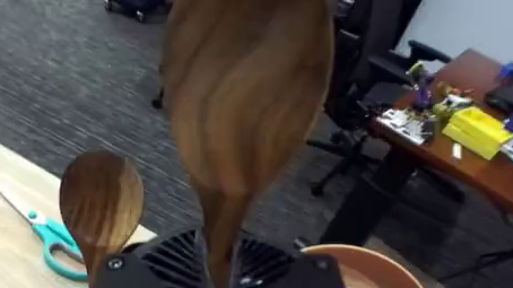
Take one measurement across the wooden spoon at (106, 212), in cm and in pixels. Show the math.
True size ≈ 6.3 cm
Edges: (68, 227), (142, 199)
Apparent size = sqrt((142 - 68)^2 + (227 - 199)^2) = 79 px
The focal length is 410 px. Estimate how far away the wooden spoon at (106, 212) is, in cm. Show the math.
Distance from the camera = focal length * true size / apparent size = 410 * 6.3 / 79 = 32.7 cm
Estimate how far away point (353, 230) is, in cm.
163.2
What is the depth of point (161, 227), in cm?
182.9
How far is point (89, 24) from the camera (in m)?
3.197
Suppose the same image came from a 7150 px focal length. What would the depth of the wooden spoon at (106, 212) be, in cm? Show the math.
Distance from the camera = focal length * true size / apparent size = 7150 * 6.3 / 79 = 570.2 cm
